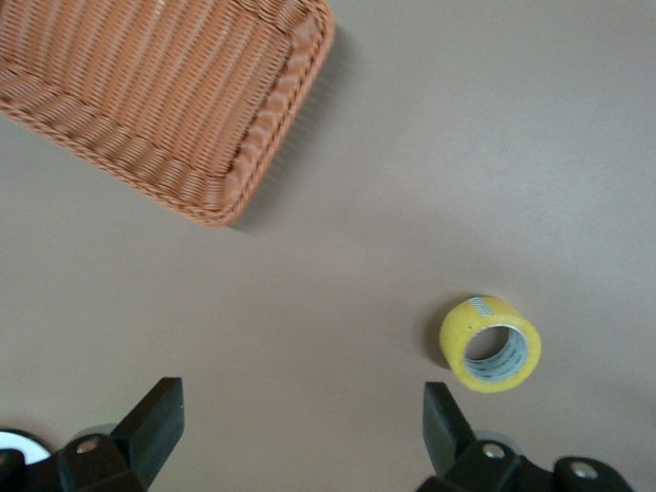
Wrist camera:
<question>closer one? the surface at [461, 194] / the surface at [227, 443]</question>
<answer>the surface at [461, 194]</answer>
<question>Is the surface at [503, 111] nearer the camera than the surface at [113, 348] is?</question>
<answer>yep</answer>
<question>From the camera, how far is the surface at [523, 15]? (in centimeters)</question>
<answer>42.8 centimeters</answer>
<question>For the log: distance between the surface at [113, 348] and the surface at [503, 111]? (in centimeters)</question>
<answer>55.7 centimeters</answer>
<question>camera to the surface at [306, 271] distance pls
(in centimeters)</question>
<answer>50.5 centimeters</answer>
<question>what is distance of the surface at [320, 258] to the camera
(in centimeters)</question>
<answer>50.0 centimeters</answer>
